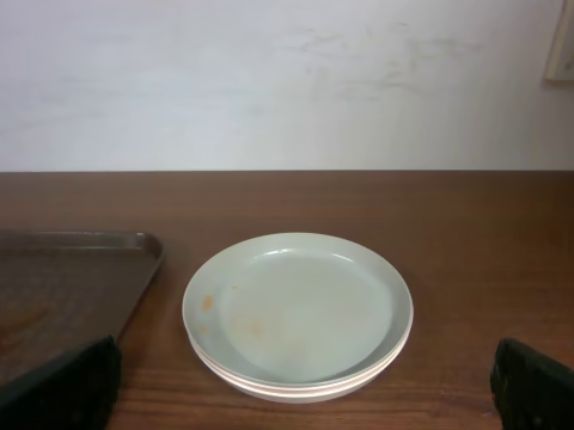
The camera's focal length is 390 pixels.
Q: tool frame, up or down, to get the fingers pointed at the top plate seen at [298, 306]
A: down
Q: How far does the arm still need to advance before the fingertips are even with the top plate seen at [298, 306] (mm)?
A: approx. 206 millimeters
